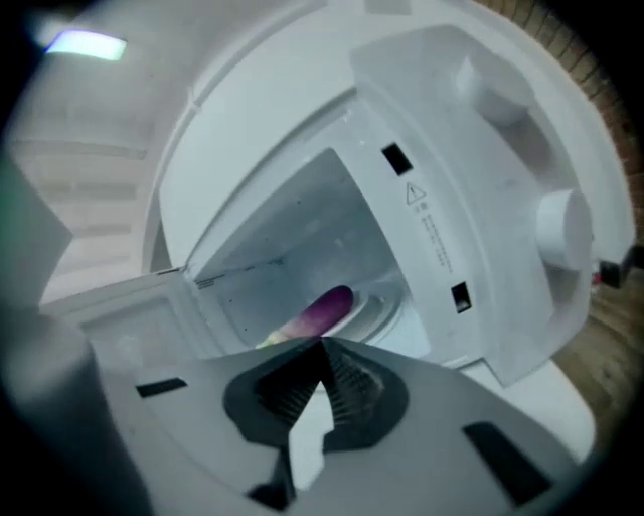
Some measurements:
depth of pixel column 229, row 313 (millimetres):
235
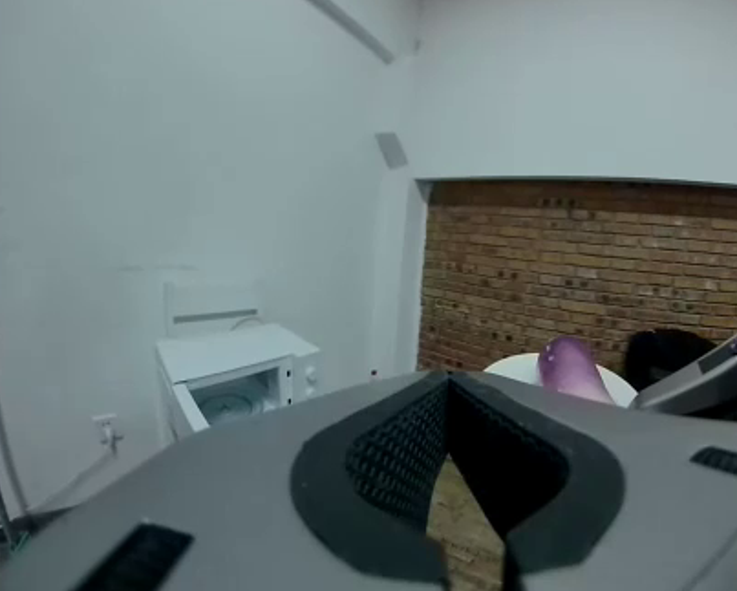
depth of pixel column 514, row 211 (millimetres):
1249
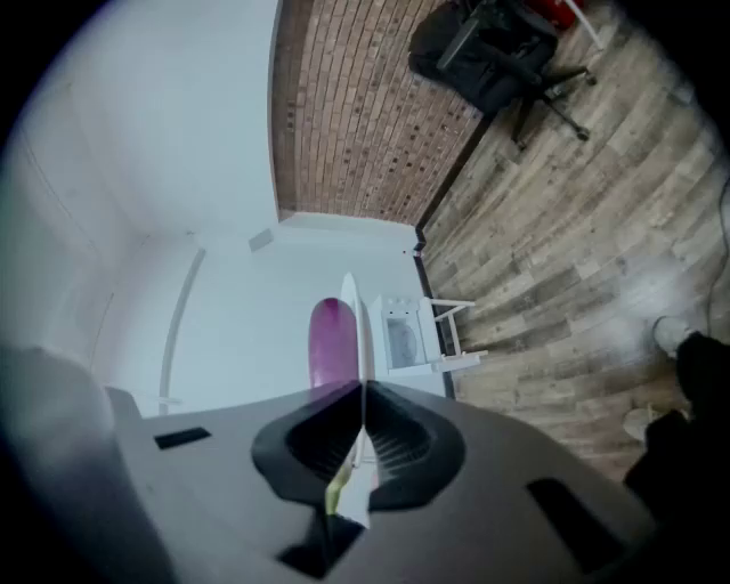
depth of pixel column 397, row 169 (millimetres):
1147
